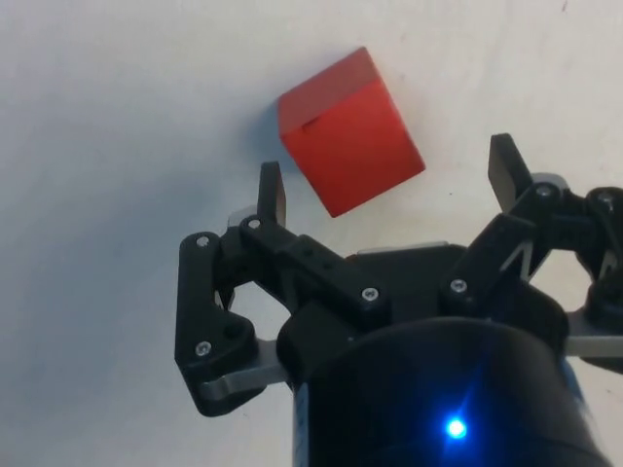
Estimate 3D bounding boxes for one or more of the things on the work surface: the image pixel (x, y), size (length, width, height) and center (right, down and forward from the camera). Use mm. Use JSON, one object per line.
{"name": "red cube", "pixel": [343, 127], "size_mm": [50, 49, 51], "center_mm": [17, -50, 284]}

